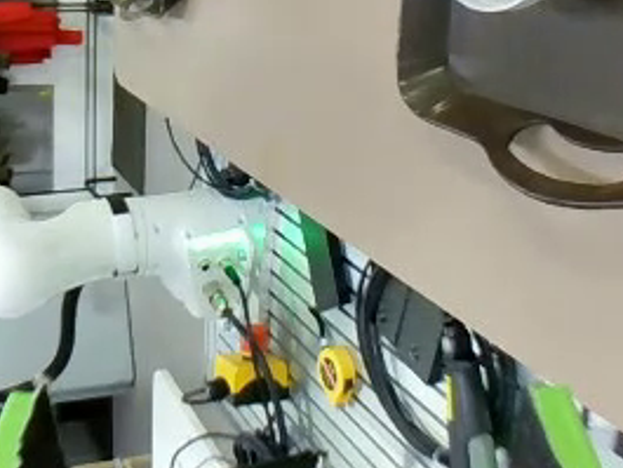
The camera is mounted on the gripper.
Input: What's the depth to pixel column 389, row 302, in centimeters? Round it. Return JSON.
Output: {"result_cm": 86}
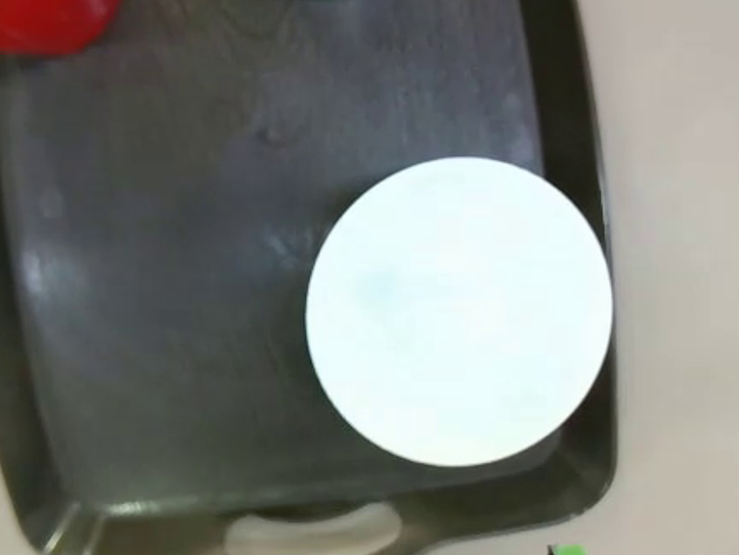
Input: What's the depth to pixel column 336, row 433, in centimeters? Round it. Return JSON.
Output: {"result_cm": 28}
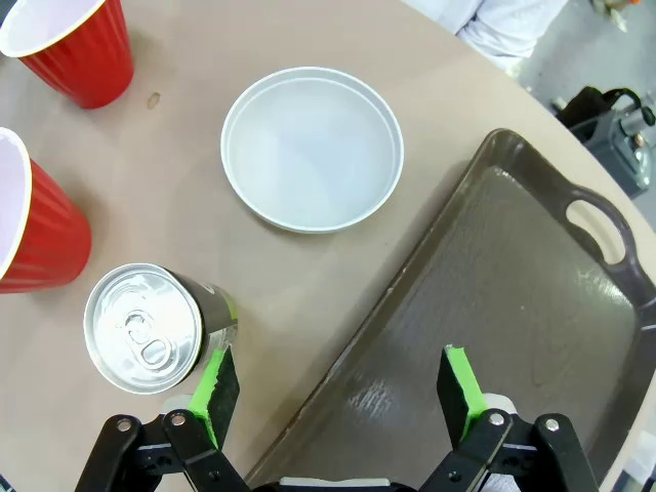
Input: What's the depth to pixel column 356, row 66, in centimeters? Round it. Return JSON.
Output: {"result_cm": 29}
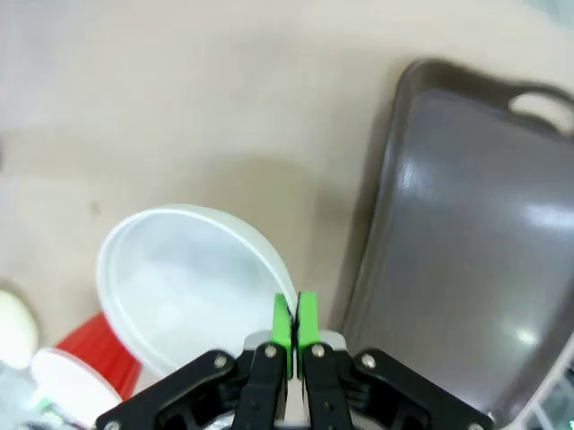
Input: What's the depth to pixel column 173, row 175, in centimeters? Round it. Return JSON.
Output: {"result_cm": 24}
